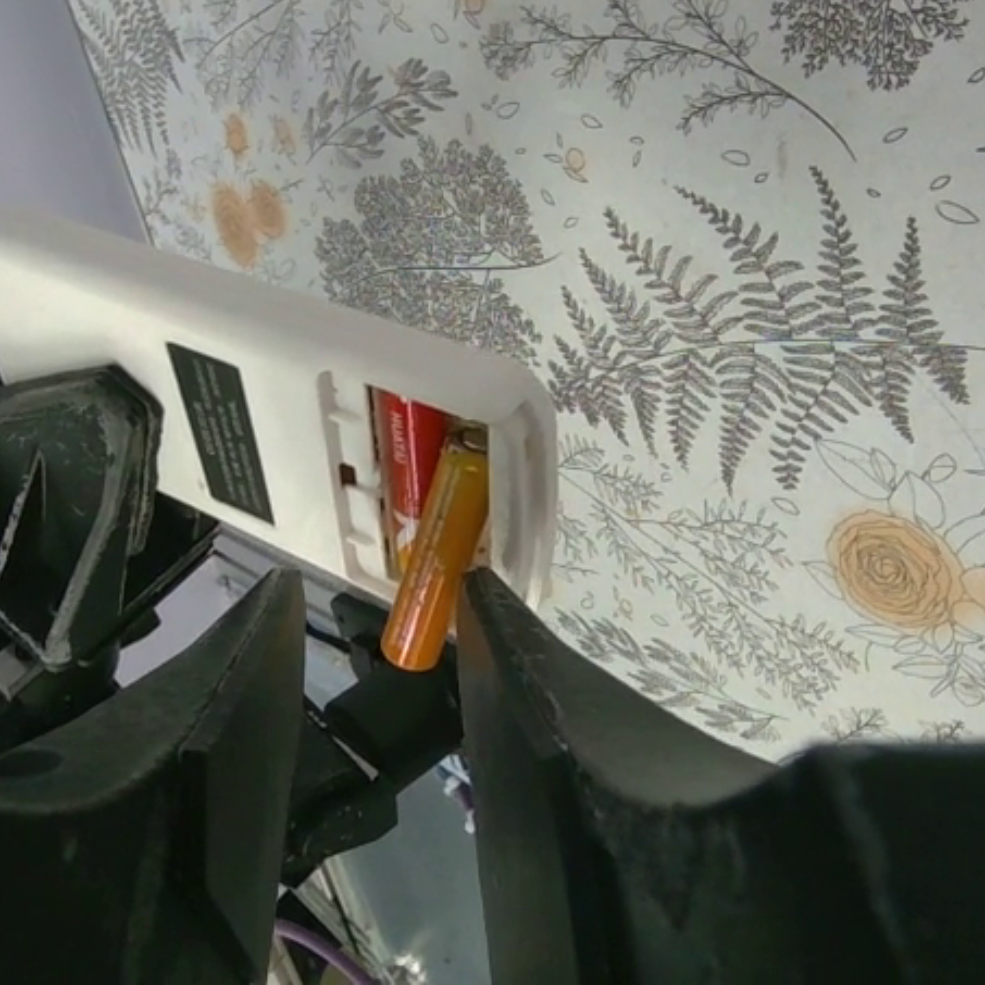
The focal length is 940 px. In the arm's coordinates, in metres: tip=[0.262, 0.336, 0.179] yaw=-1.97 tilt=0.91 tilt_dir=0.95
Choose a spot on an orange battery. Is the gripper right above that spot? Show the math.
Orange battery: pixel (449, 533)
Spot straight below the gripper: (927, 263)
Offset right in the picture: about 0.004 m
Offset up in the picture: about 0.009 m (measured in the arm's xy plane; from this camera angle, the point appears below the landing spot)
Picture right, in the arm's axes = (cos(yaw), sin(yaw)) = (cos(-1.97), sin(-1.97)) = (-0.389, -0.921)
Picture up, in the arm's axes = (-sin(yaw), cos(yaw)) = (0.921, -0.389)
Move = offset right * picture right + offset up * picture up = 0.004 * (-0.389, -0.921) + 0.009 * (0.921, -0.389) = (0.007, -0.007) m
Goal = tip + move = (0.262, 0.336) + (0.007, -0.007) = (0.269, 0.329) m
Length of the move = sqrt(0.007^2 + (-0.007)^2) = 0.010 m
Lined up (within 0.02 m)? 0.010 < 0.02, so yes
